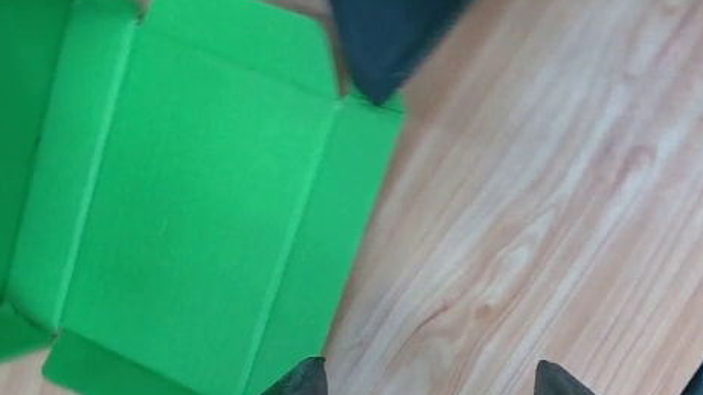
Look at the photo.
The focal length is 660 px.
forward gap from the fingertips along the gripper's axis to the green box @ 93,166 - 0.10 meters.
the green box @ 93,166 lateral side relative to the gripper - Left.
